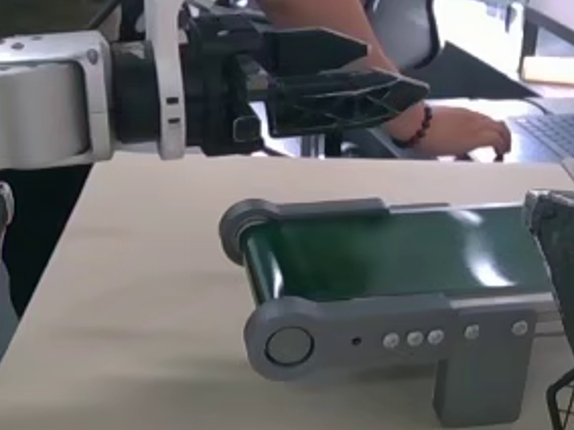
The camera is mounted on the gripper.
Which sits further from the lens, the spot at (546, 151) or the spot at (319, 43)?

spot at (546, 151)

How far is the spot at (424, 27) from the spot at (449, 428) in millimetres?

1029

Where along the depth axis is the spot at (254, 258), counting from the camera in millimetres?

423

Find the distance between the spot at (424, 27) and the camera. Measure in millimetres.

1338

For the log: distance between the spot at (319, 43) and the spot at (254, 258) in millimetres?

115

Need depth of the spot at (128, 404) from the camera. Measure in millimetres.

410

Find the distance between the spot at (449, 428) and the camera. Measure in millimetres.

408

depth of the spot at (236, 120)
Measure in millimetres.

347

